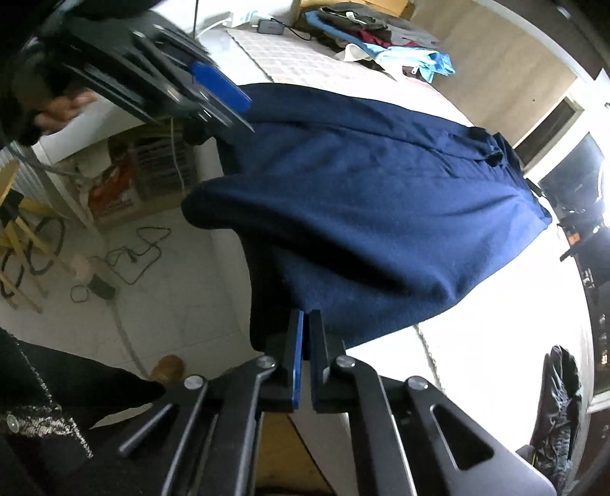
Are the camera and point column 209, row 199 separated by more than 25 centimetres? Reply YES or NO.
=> NO
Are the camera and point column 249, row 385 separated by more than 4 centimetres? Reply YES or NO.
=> YES
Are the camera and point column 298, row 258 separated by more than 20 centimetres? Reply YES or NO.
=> NO
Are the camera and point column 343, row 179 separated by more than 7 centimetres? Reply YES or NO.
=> YES
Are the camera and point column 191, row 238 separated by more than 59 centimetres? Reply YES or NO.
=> YES
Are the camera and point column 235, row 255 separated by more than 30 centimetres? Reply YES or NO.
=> NO
